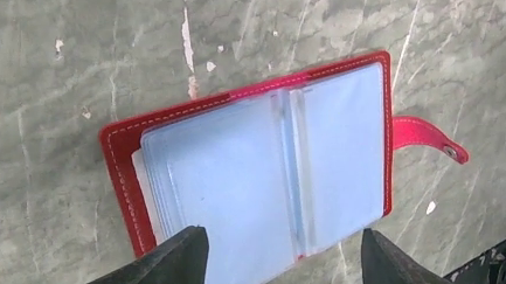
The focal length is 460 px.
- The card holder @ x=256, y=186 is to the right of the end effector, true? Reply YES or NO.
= NO.
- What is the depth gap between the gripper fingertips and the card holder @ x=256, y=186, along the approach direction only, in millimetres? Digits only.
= 56
